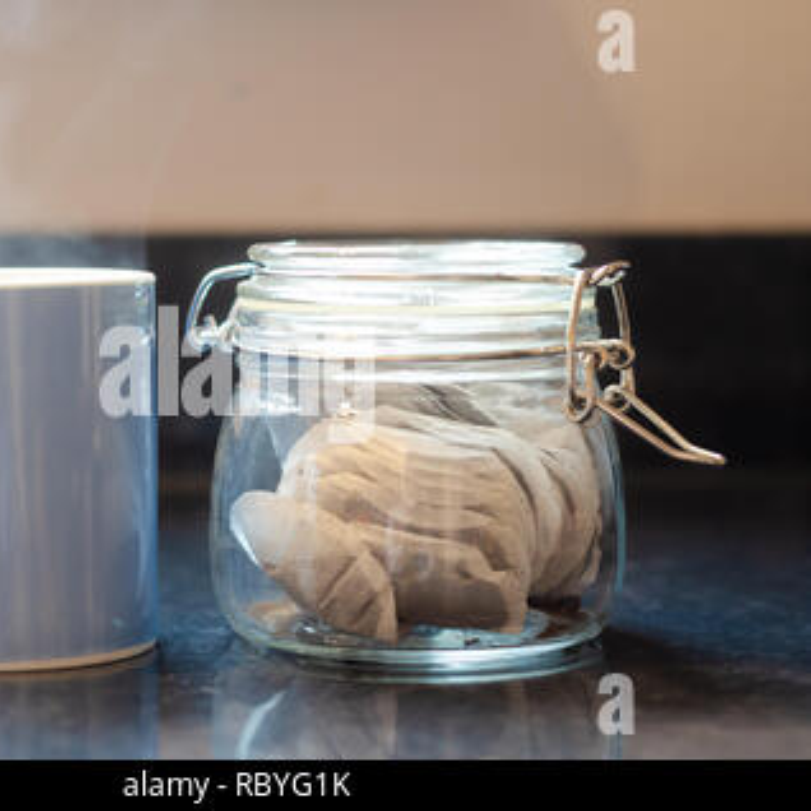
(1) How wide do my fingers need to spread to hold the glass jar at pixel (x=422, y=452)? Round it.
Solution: I'd say 11 cm.
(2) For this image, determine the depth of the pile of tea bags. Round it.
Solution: Its depth is about 61 cm.
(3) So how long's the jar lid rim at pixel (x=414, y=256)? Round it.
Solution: I make the jar lid rim at pixel (x=414, y=256) about 8 cm.
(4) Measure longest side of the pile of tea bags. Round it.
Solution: Maybe 9 cm.
